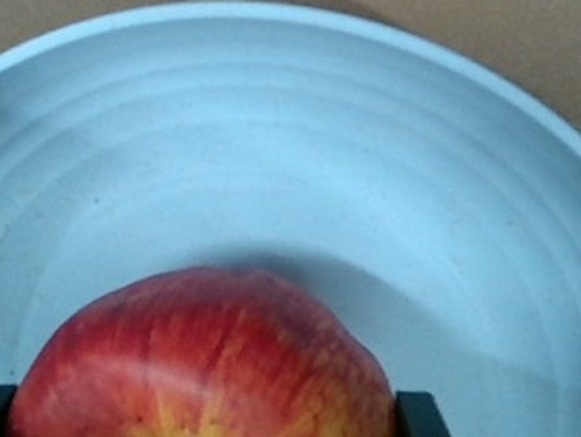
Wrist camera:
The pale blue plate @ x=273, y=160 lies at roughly 6.8 inches from the camera.
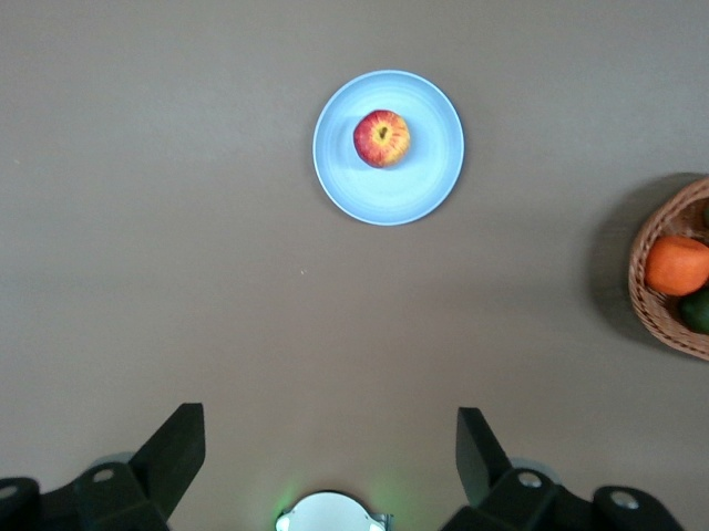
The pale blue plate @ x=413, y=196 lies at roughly 23.3 inches from the camera.
